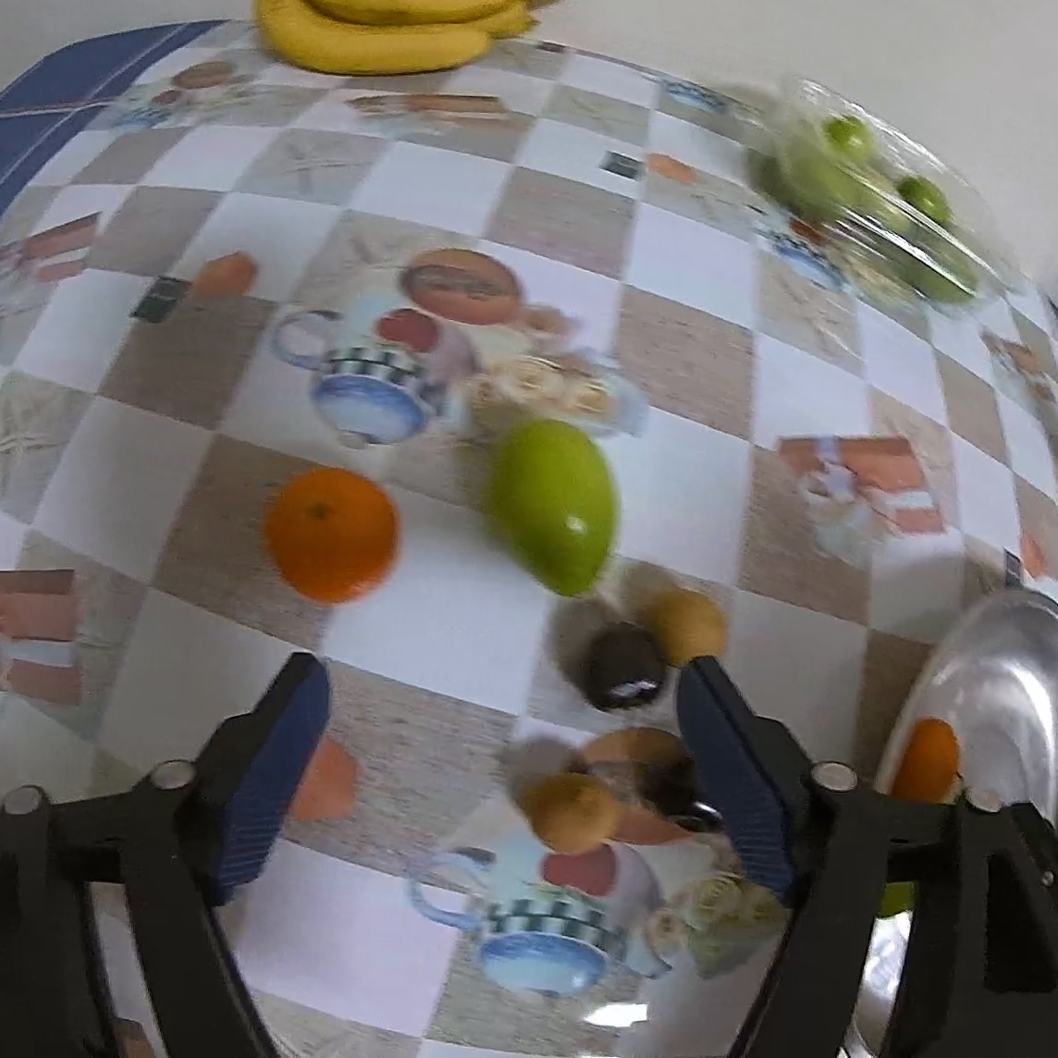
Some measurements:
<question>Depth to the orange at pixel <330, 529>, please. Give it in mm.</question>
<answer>about 149mm</answer>
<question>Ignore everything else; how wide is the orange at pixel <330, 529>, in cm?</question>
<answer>about 3.8cm</answer>
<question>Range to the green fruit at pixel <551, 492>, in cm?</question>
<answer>about 15.9cm</answer>
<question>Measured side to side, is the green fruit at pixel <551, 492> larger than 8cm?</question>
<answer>no</answer>
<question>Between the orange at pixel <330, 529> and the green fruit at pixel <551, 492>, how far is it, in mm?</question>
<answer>about 62mm</answer>
